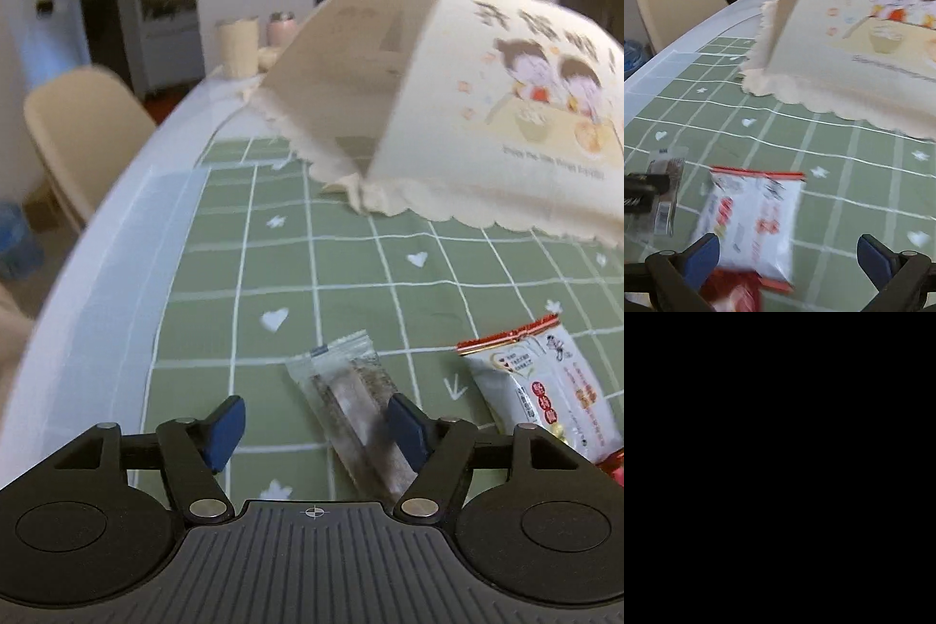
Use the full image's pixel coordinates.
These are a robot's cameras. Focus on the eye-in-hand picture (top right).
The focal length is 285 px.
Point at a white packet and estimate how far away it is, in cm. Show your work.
Location: (754, 219)
Opposite edges: (699, 217), (794, 231)
Apparent size = √((794 - 699)² + (231 - 217)²) = 96 px
Real size ≈ 7.8 cm
Depth = focal length · real size / apparent size = 285 · 7.8 / 96 = 23.2 cm
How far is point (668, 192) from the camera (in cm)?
25.1
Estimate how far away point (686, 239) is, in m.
0.23
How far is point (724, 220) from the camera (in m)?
0.22
